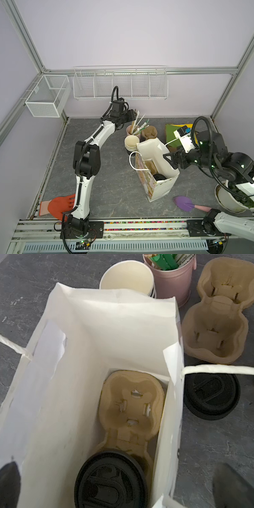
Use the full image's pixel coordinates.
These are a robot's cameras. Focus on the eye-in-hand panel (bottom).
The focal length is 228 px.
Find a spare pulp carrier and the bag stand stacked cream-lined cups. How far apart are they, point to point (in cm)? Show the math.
Spare pulp carrier: at (222, 310), depth ≈ 40.8 cm
Bag stand stacked cream-lined cups: at (126, 276), depth ≈ 39.4 cm
Difference in the image plane ≈ 18.0 cm
Depth difference = 40.8 - 39.4 = 1.4 cm
Distance = sqrt(difference in the image plane^2 + depth difference^2) = sqrt(18.0^2 + 1.4^2) = 18.1 cm
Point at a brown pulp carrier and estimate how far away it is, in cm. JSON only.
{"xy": [131, 404], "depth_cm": 41.5}
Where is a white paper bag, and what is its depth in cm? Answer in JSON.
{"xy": [103, 320], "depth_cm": 24.8}
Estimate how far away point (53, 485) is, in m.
0.260
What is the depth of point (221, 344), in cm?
42.4
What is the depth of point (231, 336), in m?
0.405
